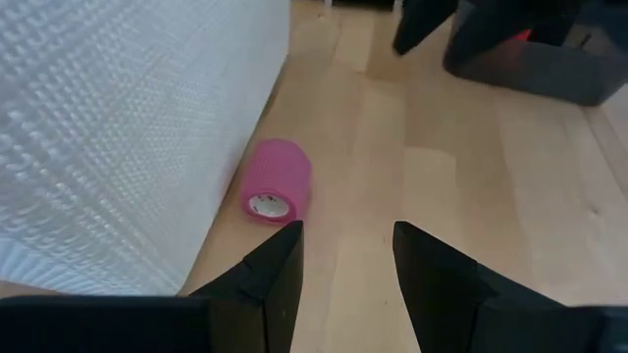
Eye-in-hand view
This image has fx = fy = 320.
Where is the pink roll at (x=278, y=181) left-right relative to the gripper fingers, and how far? A rough figure will do.
Answer: 4 centimeters to the left or so.
Given the gripper's current pointing direction, how far ahead of the fingertips is the pink roll at (x=278, y=181)? A rough figure will do.
Answer: About 13 centimeters.
